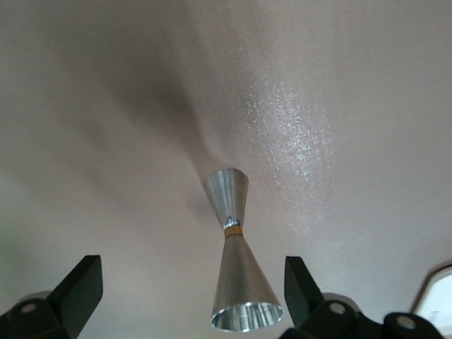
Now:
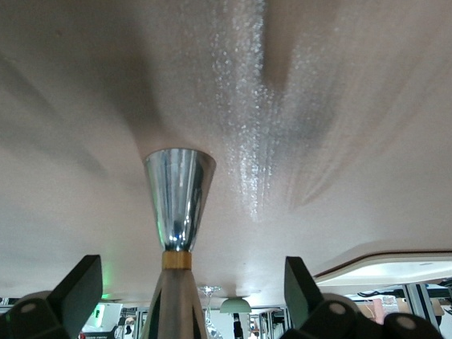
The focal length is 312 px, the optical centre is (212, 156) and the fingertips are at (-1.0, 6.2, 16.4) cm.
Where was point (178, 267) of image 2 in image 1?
[234, 233]
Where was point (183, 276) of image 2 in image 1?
[238, 239]
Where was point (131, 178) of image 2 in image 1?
[198, 203]
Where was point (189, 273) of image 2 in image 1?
[242, 238]
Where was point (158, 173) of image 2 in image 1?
[213, 186]
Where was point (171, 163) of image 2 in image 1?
[219, 178]
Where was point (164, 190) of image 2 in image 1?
[218, 195]
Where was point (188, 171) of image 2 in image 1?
[230, 180]
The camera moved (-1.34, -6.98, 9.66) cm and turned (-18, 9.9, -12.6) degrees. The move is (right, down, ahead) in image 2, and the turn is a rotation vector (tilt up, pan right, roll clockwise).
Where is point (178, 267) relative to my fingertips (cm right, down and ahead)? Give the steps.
Same point in image 1: (234, 233)
Lens distortion: small
With the camera's turn undone = (234, 233) rotated by (18, -9.9, 12.6) degrees = (174, 131)
Parallax in y = 131 - 267 = -136 px
Pixels from centre = 131 - 156 = -25 px
Depth = (focal length * move down - pixels from centre * move ahead) / parallax = (312 * (-6.98) - (-25) * 9.66) / (-136) = (-2177.76 - (-241.5)) / (-136) = -1936.26 / (-136) = 14.2 cm
Right of the camera = (x - centre x) * depth / focal length = (178 - 212) * 14.2 / 312 = -1.5 cm
Down from the camera = (y - centre y) * depth / focal length = (267 - 156) * 14.2 / 312 = 5.1 cm
From the fingertips = (right, down, depth) - fingertips = (-1.5, 5.1, 14.2) - (-1.0, 6.2, 16.4) = (-0.5, -1.1, -2.2) cm
If I closed now, would that point be between the fingertips? maybe
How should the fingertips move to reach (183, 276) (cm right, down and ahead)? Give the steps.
Same point in image 1: (238, 239)
Lens distortion: small
With the camera's turn undone = (238, 239) rotated by (18, -9.9, 12.6) degrees = (176, 137)
Parallax in y = 137 - 276 = -139 px
Pixels from centre = 137 - 156 = -19 px
Depth = (focal length * move down - pixels from centre * move ahead) / parallax = (312 * (-6.98) - (-19) * 9.66) / (-139) = (-2177.76 - (-183.54)) / (-139) = -1994.22 / (-139) = 14.3 cm
Right of the camera = (x - centre x) * depth / focal length = (183 - 212) * 14.3 / 312 = -1.3 cm
Down from the camera = (y - centre y) * depth / focal length = (276 - 156) * 14.3 / 312 = 5.5 cm
From the fingertips = (right, down, depth) - fingertips = (-1.3, 5.5, 14.3) - (-1.0, 6.2, 16.4) = (-0.3, -0.7, -2.1) cm
If I closed now, would that point be between the fingertips? yes
